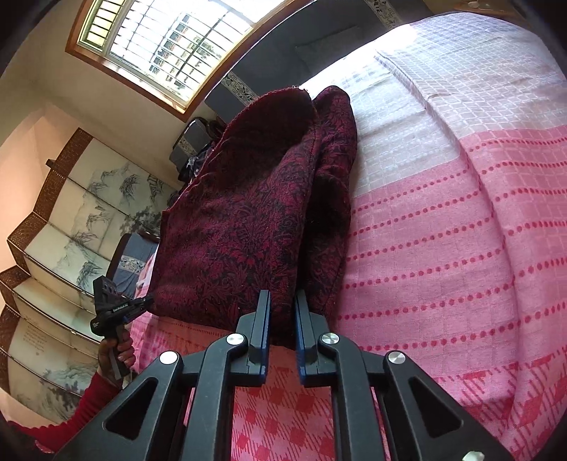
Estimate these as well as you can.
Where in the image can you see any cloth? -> (248, 213)
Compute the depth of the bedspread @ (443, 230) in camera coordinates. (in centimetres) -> 9.8 cm
